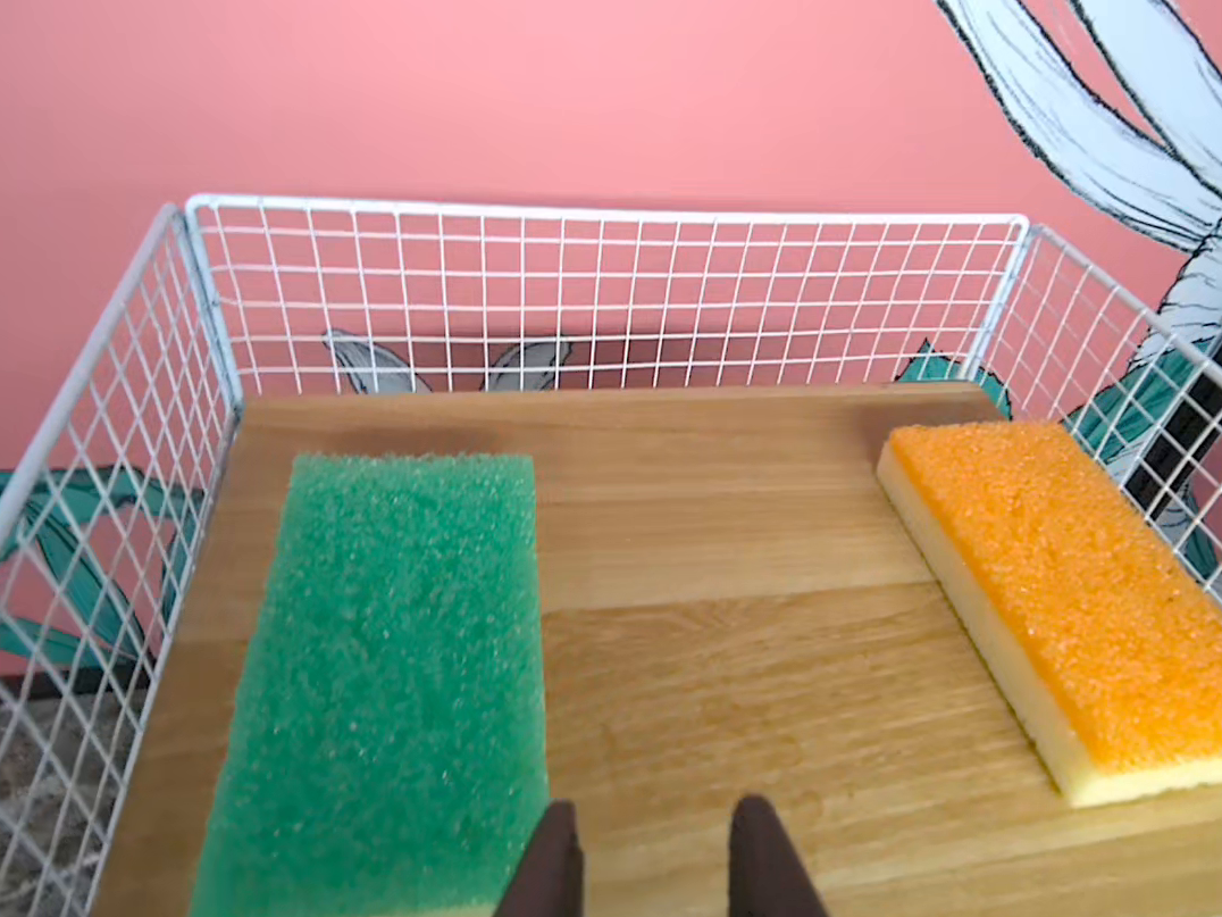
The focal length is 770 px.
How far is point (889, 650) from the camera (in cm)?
22.1
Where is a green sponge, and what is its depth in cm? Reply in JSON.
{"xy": [387, 777], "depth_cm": 15.9}
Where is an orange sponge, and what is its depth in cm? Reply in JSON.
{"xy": [1152, 701], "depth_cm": 19.4}
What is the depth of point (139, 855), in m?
0.16
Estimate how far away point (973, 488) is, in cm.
24.6
